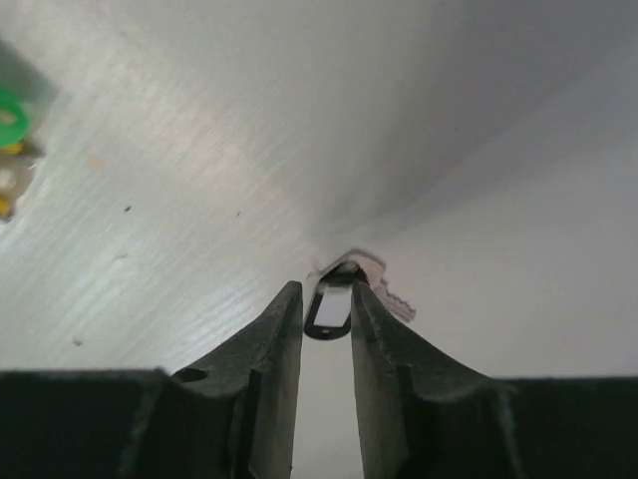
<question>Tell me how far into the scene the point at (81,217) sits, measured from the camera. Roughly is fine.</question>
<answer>About 0.15 m from the camera.</answer>
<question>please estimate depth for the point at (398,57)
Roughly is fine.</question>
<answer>Approximately 0.12 m.</answer>
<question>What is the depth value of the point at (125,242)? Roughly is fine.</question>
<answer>The depth is 0.16 m.</answer>
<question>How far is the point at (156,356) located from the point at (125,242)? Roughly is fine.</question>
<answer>About 0.07 m apart.</answer>
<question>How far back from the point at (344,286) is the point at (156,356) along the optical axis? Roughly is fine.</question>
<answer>Around 0.03 m deeper.</answer>
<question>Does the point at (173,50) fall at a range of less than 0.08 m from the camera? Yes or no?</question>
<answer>no</answer>
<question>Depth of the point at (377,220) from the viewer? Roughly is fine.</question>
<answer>Somewhere near 0.16 m.</answer>
